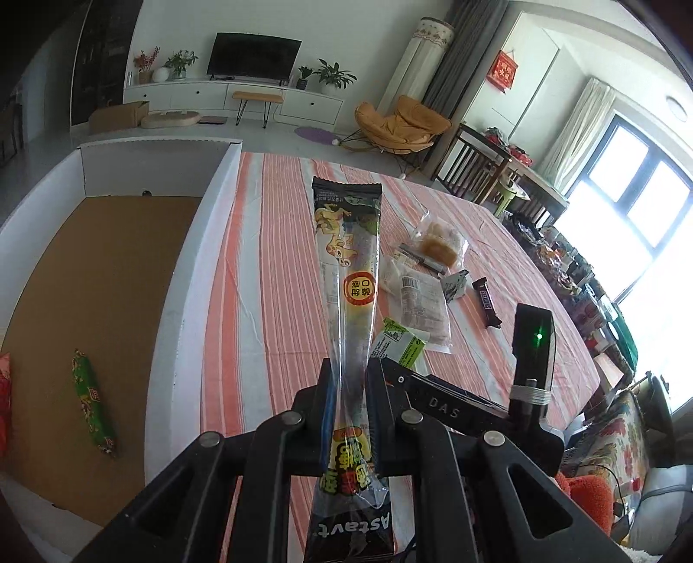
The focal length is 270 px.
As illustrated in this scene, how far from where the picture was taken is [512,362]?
37.1 centimetres

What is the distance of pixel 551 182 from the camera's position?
7.770 ft

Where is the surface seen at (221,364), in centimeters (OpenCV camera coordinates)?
(-12.2, 6.3, 22.6)

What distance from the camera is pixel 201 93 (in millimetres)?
1675

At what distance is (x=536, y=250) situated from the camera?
86.0cm

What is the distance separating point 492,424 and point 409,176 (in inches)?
96.89

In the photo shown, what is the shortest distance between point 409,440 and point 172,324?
0.140 metres

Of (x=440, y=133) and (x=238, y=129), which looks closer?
(x=238, y=129)

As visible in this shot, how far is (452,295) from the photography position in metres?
0.404

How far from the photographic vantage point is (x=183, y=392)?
0.442ft

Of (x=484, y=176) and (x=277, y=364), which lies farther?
(x=484, y=176)

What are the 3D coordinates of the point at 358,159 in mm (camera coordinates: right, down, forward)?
(71, -1188, 2084)

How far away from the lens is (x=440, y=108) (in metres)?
2.069

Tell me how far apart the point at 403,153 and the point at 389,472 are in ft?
7.294

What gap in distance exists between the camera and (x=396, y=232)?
19.15 inches

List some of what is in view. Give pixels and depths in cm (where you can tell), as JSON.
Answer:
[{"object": "long clear snack pouch", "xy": [349, 260]}, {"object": "white box", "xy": [186, 277], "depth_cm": 15.6}, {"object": "brown cardboard floor", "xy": [95, 312]}, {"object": "striped table", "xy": [269, 269], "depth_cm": 32.0}, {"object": "green sausage-shaped snack", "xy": [93, 403]}]

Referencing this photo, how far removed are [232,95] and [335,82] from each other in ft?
3.418

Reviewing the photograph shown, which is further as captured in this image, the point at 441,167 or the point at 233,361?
the point at 441,167
